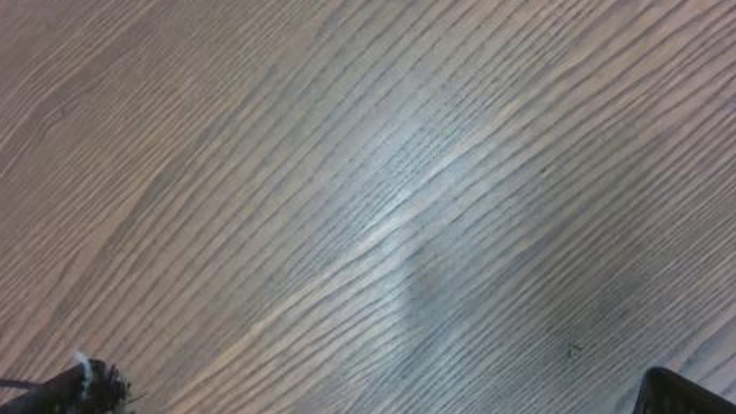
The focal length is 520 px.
The z-distance from the camera to the spot at pixel (76, 129) is 366 mm.
The segment joining the spot at pixel (661, 198) and the spot at pixel (390, 243) has a length of 156 mm.
Seen from the camera, the spot at pixel (263, 312) lies at a depth of 331 mm.
Measured in 3D, the distance from the spot at pixel (326, 324) to the spot at pixel (315, 93) is 144 mm.
Relative to the camera, the spot at pixel (661, 198) sits at a depth of 283 mm.
